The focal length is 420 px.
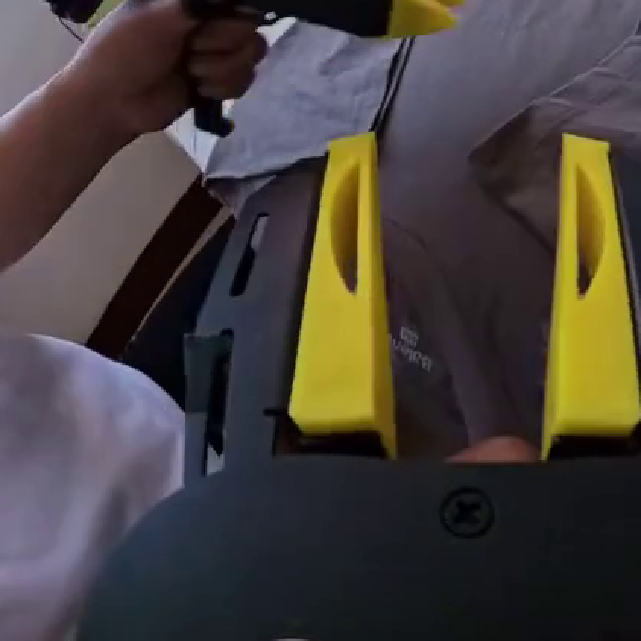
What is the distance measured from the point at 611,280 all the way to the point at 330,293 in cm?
5.3

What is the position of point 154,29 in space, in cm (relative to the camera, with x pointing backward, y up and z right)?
(-17.2, 12.6, -9.1)

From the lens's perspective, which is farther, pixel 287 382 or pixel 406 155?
pixel 406 155

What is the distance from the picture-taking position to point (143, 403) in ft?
1.266

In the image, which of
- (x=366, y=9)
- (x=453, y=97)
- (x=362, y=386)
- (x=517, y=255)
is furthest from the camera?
(x=453, y=97)

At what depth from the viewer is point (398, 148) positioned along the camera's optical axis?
223 mm

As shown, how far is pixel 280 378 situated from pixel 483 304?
124 millimetres

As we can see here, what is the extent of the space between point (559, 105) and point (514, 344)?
115mm

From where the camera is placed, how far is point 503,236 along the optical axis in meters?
0.170

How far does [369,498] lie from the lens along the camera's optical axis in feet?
0.184

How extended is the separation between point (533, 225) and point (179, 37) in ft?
0.619

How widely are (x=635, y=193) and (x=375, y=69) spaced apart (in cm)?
23.3

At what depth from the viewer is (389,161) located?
22.5 cm

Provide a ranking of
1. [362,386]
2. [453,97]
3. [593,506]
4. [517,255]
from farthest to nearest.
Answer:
[453,97], [517,255], [362,386], [593,506]

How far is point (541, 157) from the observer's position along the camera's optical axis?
159 millimetres

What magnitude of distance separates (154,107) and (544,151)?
0.207 m

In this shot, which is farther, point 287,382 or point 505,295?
point 505,295

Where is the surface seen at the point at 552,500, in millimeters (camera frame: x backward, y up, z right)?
(-48, -25, 27)

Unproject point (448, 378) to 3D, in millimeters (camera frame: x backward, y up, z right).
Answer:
(-208, -30, 61)

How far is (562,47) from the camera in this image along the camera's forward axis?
166 mm

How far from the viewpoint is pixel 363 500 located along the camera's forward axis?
0.056 m

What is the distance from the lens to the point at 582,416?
0.190 feet
